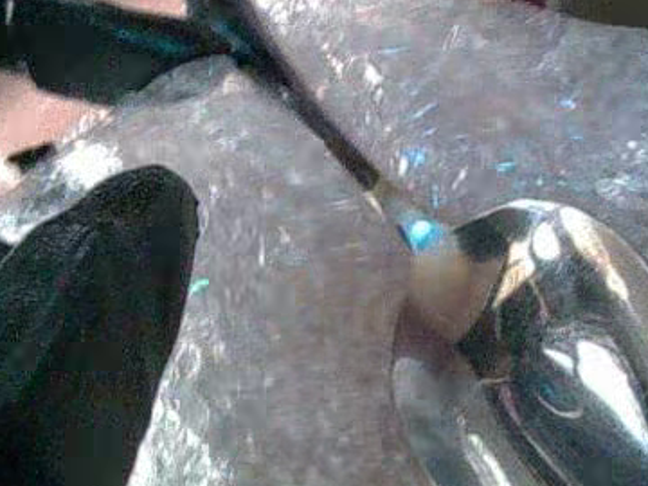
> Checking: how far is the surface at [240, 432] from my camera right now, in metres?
0.122
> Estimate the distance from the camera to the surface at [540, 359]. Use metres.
0.096
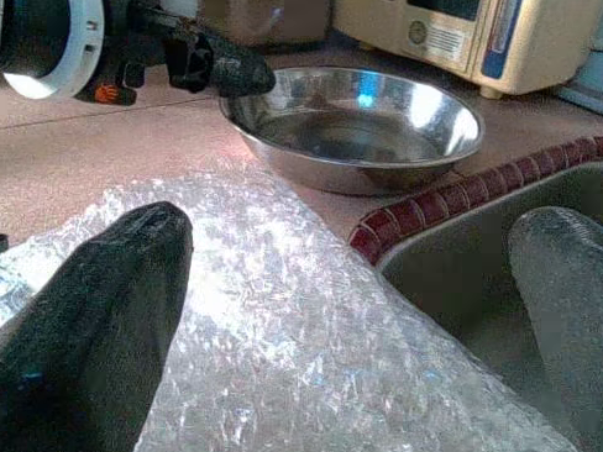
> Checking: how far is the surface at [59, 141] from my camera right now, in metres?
0.305
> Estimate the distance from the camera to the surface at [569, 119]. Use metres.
0.393
